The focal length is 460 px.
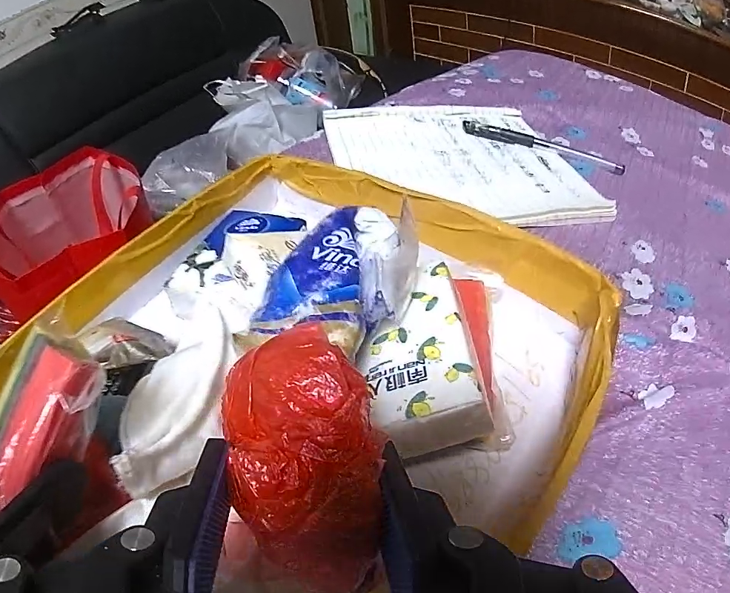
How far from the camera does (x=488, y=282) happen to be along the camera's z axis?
22.3 cm

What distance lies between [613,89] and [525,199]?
34.1 centimetres

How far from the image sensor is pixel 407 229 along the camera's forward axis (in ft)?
0.533

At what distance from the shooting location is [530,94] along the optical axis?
448 millimetres

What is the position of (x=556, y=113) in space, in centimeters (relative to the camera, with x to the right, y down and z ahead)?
(19.9, -18.6, 41.0)

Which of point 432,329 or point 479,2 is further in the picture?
point 479,2

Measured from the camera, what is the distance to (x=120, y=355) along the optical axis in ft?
0.559

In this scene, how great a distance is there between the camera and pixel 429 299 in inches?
6.59

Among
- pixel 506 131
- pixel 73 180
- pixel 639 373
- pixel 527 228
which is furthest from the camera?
pixel 73 180

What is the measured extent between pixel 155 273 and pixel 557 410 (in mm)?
220

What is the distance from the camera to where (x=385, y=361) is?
154mm

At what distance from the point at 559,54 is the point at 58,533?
3.967 feet

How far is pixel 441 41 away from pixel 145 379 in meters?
1.284

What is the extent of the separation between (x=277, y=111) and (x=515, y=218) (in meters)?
0.780

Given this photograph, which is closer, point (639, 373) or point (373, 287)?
point (373, 287)

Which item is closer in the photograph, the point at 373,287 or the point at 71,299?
the point at 373,287

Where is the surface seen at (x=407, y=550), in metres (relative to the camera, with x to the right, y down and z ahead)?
(0.009, 0.046, 0.075)

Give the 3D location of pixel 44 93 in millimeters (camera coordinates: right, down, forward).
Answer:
(-692, -485, 766)

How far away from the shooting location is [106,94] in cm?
87.4

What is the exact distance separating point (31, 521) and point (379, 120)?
1.228 feet

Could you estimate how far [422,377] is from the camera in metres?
0.145

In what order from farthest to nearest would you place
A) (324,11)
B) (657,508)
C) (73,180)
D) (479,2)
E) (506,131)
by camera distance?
(324,11)
(479,2)
(73,180)
(506,131)
(657,508)

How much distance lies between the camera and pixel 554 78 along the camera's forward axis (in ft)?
1.619
